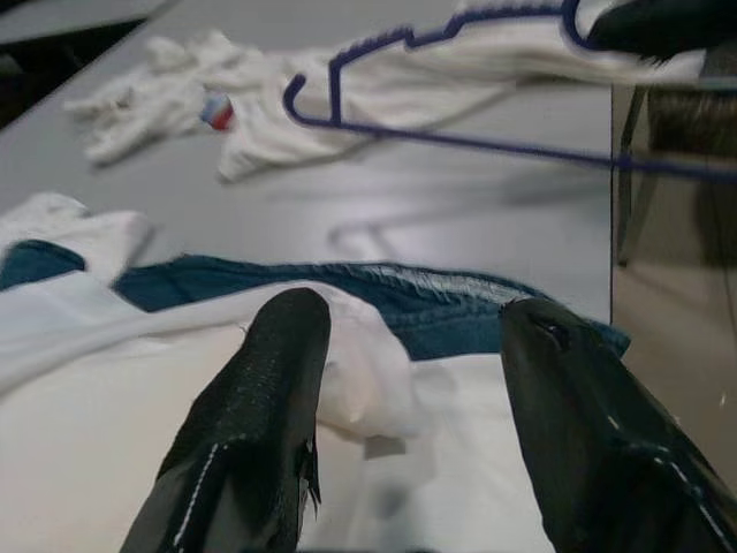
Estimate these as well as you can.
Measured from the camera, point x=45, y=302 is 206 mm away.
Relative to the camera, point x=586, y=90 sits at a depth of 357 mm.
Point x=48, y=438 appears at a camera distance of 140 mm.
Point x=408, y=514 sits 162 mm from the camera.
